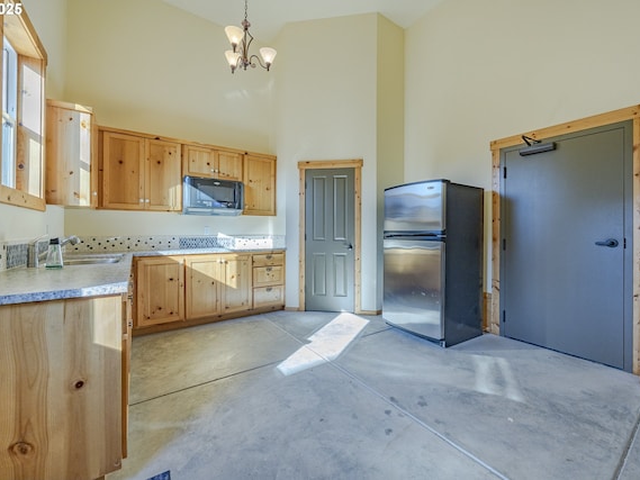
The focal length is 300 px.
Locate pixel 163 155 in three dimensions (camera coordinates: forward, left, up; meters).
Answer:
(3.69, 1.89, 1.02)

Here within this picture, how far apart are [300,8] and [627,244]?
4.51m

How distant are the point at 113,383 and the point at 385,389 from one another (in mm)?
1670

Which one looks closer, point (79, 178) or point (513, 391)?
point (513, 391)

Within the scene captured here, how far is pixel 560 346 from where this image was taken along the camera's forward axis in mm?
2783

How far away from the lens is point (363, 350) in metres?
2.88

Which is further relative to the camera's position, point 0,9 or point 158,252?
point 158,252

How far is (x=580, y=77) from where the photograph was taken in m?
2.60

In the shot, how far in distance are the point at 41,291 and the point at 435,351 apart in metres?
2.91

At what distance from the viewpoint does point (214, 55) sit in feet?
14.3

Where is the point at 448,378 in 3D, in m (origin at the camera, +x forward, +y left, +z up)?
(2.32, -1.01, -1.09)

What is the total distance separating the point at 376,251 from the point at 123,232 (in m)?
3.20

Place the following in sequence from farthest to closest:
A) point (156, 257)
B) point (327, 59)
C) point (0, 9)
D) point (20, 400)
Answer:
point (327, 59)
point (156, 257)
point (0, 9)
point (20, 400)

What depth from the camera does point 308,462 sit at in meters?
1.50

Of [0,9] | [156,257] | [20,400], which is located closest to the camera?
[20,400]

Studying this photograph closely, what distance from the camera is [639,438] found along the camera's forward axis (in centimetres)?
160

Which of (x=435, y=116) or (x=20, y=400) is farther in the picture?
(x=435, y=116)

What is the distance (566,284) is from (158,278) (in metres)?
4.19

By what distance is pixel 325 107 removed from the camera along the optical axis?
167 inches

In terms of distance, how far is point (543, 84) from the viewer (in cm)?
286

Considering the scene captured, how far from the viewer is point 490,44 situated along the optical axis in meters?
3.30

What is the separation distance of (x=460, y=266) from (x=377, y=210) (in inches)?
55.2

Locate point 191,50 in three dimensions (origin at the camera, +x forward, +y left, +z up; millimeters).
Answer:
(4214, 1770, 2637)
